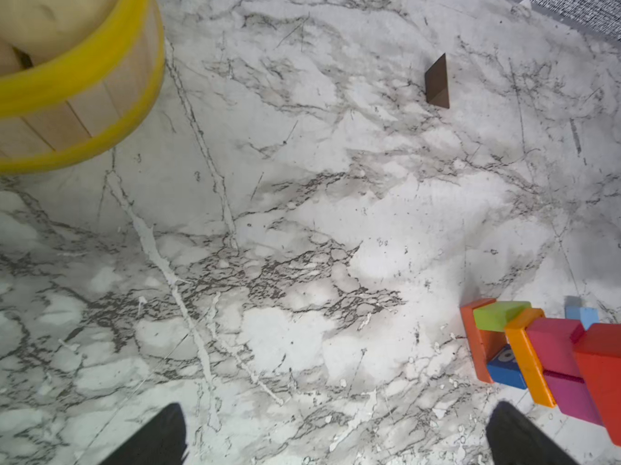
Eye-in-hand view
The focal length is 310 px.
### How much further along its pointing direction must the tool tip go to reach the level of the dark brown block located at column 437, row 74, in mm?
248 millimetres

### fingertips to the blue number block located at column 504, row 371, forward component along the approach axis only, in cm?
10.9 centimetres

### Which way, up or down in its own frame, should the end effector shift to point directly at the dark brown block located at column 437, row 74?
Up

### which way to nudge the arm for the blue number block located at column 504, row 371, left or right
Right

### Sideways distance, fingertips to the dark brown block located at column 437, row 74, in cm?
9.5 centimetres to the right

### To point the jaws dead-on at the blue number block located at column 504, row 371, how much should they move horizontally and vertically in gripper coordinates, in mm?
132 millimetres to the right, then 99 millimetres down

